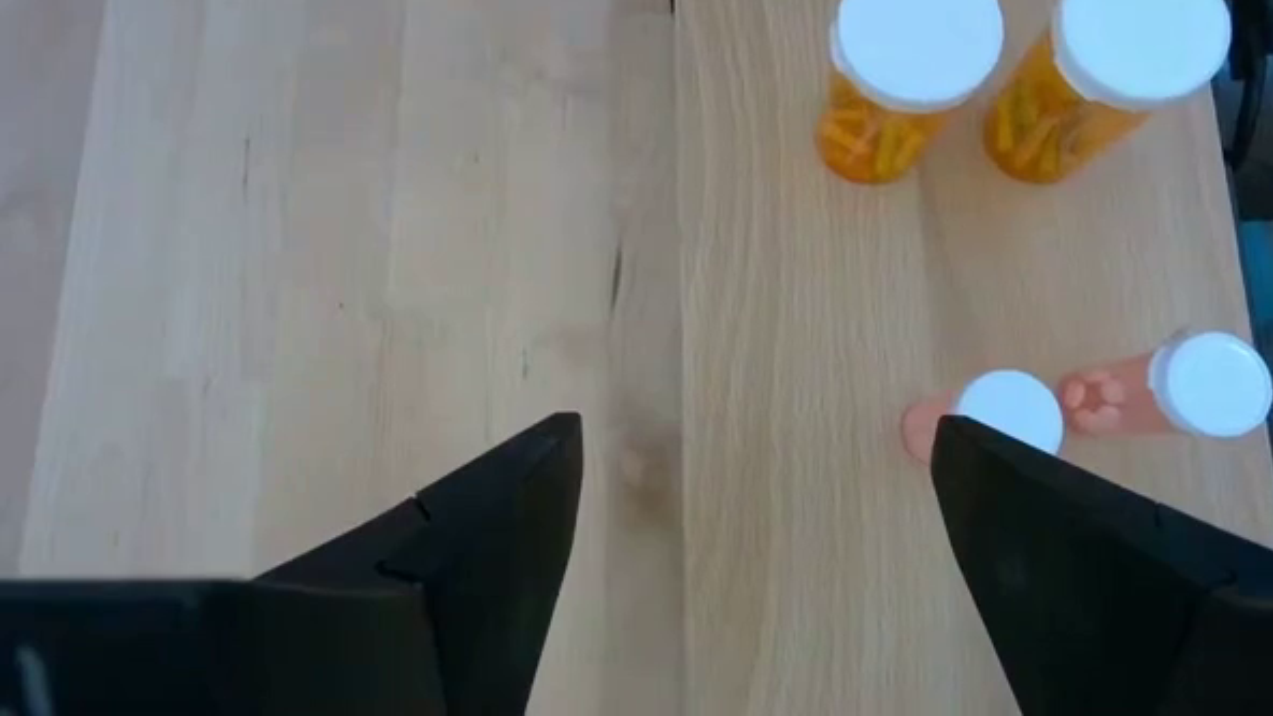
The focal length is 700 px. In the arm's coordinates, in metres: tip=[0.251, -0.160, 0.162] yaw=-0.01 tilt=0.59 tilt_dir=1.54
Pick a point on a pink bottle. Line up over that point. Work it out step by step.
Pink bottle: at (1192, 390)
Where the gripper would land: (722, 484)
Offset right in the image ≈ 0.116 m
Offset up in the image ≈ 0.020 m
Image right, in the arm's axes = (cos(yaw), sin(yaw)) = (cos(-0.01), sin(-0.01)) = (1.000, -0.010)
Image up, in the arm's axes = (-sin(yaw), cos(yaw)) = (0.010, 1.000)
Move = offset right × image right + offset up × image up = 0.116 × (1.000, -0.010) + 0.020 × (0.010, 1.000) = (0.116, 0.019) m
Target = tip + move = (0.251, -0.160) + (0.116, 0.019) = (0.367, -0.141) m
Distance to move = √(0.116² + 0.019²) = 0.118 m
Lined up already (within 0.02 m)? 0.118 ≥ 0.02, so no
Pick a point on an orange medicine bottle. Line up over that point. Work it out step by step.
Orange medicine bottle: at (1130, 50)
Where the gripper would land: (722, 484)
Offset right in the image ≈ 0.107 m
Offset up in the image ≈ 0.110 m
Image right, in the arm's axes = (cos(yaw), sin(yaw)) = (cos(-0.01), sin(-0.01)) = (1.000, -0.010)
Image up, in the arm's axes = (-sin(yaw), cos(yaw)) = (0.010, 1.000)
Move = offset right × image right + offset up × image up = 0.107 × (1.000, -0.010) + 0.110 × (0.010, 1.000) = (0.108, 0.109) m
Target = tip + move = (0.251, -0.160) + (0.108, 0.109) = (0.359, -0.051) m
Distance to move = √(0.108² + 0.109²) = 0.153 m
Lined up already (within 0.02 m)? 0.153 ≥ 0.02, so no
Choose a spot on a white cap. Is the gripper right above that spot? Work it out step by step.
White cap: at (919, 18)
Where the gripper would land: (722, 484)
Offset right in the image ≈ 0.052 m
Offset up in the image ≈ 0.122 m
Image right, in the arm's axes = (cos(yaw), sin(yaw)) = (cos(-0.01), sin(-0.01)) = (1.000, -0.010)
Image up, in the arm's axes = (-sin(yaw), cos(yaw)) = (0.010, 1.000)
Move = offset right × image right + offset up × image up = 0.052 × (1.000, -0.010) + 0.122 × (0.010, 1.000) = (0.053, 0.121) m
Target = tip + move = (0.251, -0.160) + (0.053, 0.121) = (0.304, -0.039) m
Distance to move = √(0.053² + 0.121²) = 0.132 m
Lined up (within 0.02 m)? 0.132 ≥ 0.02, so no
